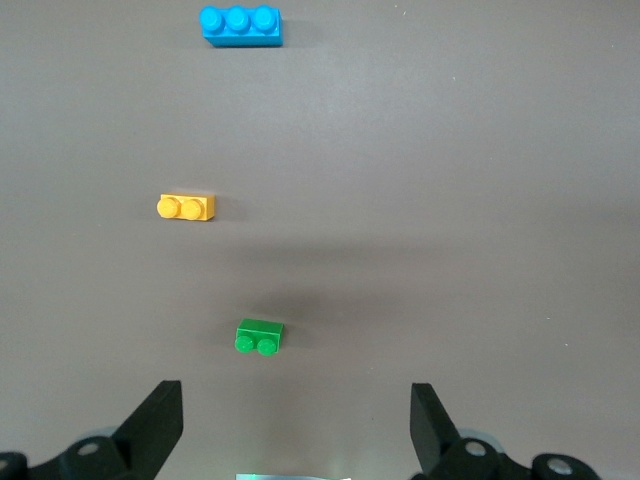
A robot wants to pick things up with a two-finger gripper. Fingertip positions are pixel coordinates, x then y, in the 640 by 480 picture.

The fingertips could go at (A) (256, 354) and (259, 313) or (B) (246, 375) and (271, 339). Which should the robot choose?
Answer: A

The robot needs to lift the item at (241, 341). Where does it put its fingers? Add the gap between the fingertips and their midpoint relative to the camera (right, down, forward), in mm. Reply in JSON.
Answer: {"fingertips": [[232, 340], [290, 331]], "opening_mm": 86, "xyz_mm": [-91, 134, 567]}

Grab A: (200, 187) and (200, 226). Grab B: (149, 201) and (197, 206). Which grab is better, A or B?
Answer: A

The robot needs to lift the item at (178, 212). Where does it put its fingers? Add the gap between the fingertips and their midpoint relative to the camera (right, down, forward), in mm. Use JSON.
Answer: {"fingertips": [[189, 187], [189, 223]], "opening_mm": 51, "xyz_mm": [-185, -53, 534]}

